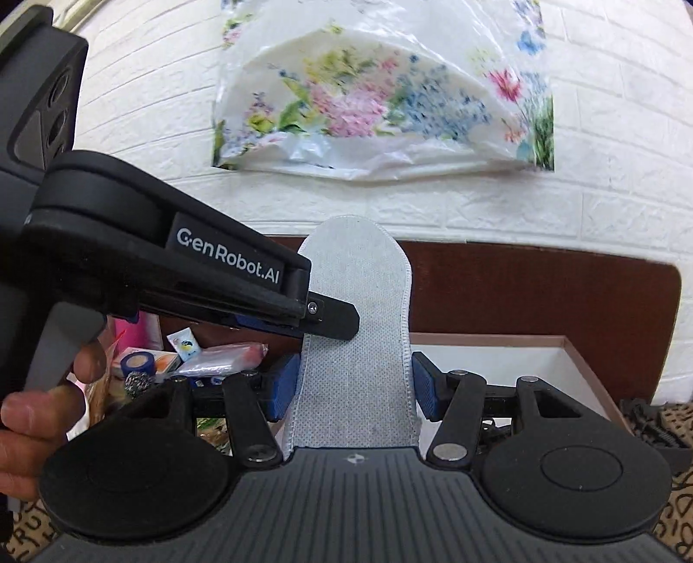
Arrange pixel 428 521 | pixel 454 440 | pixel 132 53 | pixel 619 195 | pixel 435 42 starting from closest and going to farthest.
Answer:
1. pixel 428 521
2. pixel 454 440
3. pixel 435 42
4. pixel 619 195
5. pixel 132 53

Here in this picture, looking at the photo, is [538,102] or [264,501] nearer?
[264,501]

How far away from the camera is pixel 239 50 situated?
347 millimetres

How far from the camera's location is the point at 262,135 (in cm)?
39.3

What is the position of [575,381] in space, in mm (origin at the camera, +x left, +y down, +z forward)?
(-253, 115, 299)

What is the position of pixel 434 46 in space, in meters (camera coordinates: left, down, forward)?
(-0.087, -0.263, 0.284)

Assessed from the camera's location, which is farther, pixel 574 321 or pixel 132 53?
pixel 132 53

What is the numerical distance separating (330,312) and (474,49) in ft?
1.176

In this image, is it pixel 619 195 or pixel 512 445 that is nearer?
pixel 512 445

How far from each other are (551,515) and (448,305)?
36.7cm

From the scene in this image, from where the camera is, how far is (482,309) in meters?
0.382

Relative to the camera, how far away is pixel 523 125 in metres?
0.301

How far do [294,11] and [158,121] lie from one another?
316mm

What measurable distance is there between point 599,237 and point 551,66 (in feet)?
0.848

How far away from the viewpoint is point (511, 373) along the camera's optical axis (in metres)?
0.377

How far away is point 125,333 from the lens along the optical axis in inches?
18.89

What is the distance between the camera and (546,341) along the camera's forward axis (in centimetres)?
35.7

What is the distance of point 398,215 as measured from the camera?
0.415 metres

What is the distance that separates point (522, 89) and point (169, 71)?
0.577 m

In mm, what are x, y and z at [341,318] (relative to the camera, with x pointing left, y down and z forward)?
(6, 15, 134)

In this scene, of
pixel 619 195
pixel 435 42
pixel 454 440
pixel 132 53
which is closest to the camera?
pixel 454 440

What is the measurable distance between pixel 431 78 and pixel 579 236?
0.944 feet

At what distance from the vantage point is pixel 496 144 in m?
0.320
